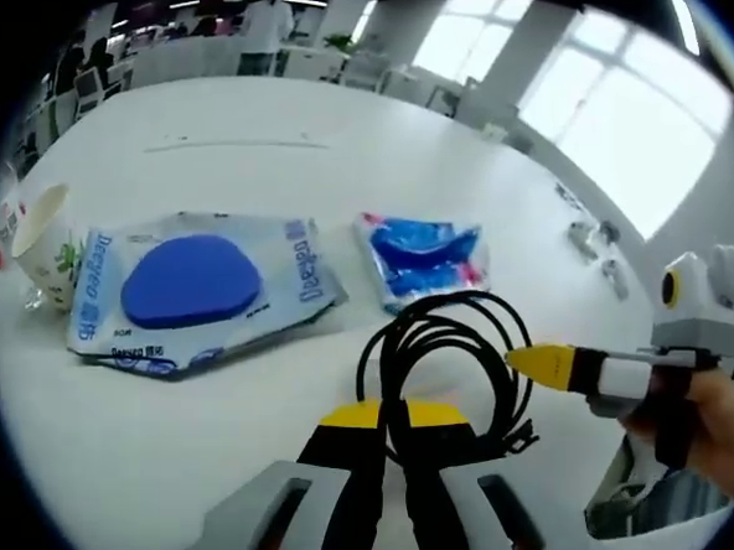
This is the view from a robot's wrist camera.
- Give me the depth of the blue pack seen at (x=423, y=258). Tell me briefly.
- 0.235 m or so.
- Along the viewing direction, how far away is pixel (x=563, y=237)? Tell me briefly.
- Somewhere near 0.525 m.
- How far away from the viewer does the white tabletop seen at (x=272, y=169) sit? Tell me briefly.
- It's roughly 0.289 m from the lens.
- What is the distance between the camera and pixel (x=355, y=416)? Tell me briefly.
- Pixel (x=355, y=416) sits about 0.089 m away.
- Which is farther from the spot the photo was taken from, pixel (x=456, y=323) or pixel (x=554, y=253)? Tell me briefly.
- Probably pixel (x=554, y=253).
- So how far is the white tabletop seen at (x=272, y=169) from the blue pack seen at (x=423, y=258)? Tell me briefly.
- Around 0.210 m.
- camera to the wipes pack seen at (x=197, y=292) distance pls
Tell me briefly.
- The wipes pack seen at (x=197, y=292) sits about 0.151 m away.
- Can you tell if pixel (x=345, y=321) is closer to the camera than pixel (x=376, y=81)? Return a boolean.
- true
